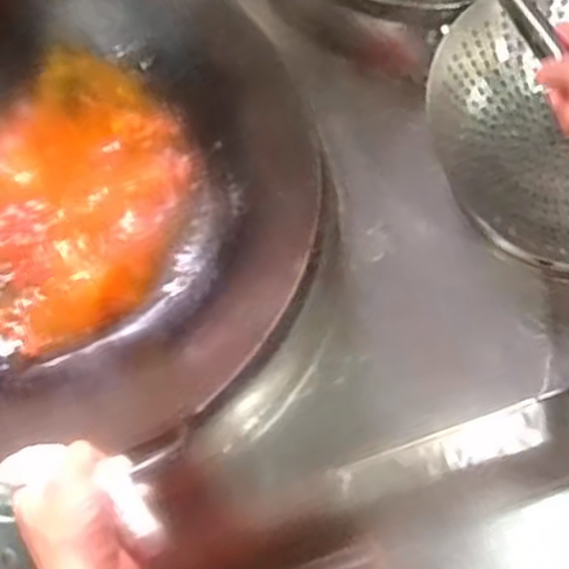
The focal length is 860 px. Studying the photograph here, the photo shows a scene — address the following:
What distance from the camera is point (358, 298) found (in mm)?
835

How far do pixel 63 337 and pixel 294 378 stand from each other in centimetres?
21.6

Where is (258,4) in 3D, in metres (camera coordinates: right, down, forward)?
(-0.027, -0.299, 0.891)

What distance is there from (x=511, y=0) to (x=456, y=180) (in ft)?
0.61

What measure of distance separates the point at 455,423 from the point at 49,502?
0.41 meters

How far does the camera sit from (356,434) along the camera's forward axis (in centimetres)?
80.8

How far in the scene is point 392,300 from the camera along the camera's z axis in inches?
33.09

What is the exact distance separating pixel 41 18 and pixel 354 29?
32.2 centimetres

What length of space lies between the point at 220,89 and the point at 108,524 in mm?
389

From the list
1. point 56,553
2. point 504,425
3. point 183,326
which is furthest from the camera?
point 504,425

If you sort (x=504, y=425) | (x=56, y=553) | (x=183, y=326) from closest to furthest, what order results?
(x=56, y=553), (x=183, y=326), (x=504, y=425)

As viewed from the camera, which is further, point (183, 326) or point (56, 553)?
point (183, 326)

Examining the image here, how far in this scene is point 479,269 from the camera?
84.9cm

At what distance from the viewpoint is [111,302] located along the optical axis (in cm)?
73.5

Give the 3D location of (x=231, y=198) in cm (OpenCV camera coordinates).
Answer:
(-4.7, -7.6, 74.8)

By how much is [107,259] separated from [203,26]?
224 millimetres

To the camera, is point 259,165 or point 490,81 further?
point 490,81

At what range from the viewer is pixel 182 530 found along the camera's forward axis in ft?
2.55

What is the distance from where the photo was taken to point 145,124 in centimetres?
77.3

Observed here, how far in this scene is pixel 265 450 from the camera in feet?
2.62

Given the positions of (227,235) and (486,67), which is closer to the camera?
(227,235)

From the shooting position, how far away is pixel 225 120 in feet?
2.46

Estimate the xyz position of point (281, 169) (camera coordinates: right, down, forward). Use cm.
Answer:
(-0.3, -9.9, 73.4)
